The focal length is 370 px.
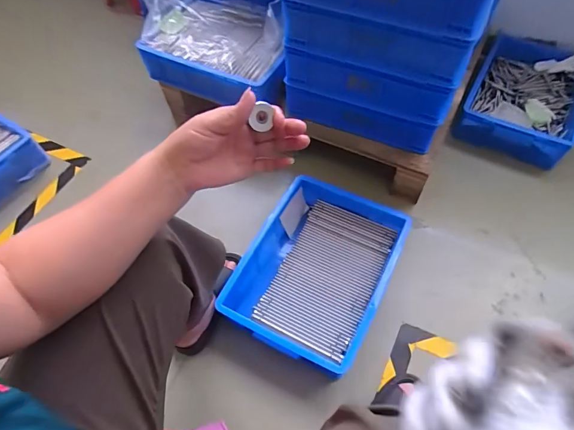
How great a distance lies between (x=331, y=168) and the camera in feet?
3.608

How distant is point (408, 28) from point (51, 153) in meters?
1.085

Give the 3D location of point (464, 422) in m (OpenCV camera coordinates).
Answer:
(0.082, 0.096, 0.162)

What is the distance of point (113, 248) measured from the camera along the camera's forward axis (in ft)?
1.289

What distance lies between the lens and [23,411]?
9.57 inches

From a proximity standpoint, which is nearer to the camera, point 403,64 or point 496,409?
point 496,409

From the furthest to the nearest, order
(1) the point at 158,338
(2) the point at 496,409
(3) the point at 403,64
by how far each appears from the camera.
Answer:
(3) the point at 403,64, (1) the point at 158,338, (2) the point at 496,409

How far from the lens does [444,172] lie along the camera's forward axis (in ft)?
4.126

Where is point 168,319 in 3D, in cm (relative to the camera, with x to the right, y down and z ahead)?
(-15.1, 13.5, 46.1)

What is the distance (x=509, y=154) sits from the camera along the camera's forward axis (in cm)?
110.4

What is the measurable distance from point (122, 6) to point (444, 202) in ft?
5.479

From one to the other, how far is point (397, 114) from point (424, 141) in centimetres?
9.9

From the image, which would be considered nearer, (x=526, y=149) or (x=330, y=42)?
(x=330, y=42)

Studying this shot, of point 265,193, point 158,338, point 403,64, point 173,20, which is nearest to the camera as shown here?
point 158,338

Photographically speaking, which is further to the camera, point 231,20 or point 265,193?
point 231,20

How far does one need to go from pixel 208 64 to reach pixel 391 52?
51.8 cm

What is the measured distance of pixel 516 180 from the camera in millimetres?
1136

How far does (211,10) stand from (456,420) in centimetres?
135.1

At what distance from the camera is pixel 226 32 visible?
1.154m

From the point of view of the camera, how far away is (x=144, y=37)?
1.121 meters

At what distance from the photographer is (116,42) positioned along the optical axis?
1.821 meters

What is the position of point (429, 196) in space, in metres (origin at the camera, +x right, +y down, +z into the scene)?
(0.522, -0.064, 1.347)

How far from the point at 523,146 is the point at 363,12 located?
0.641 metres
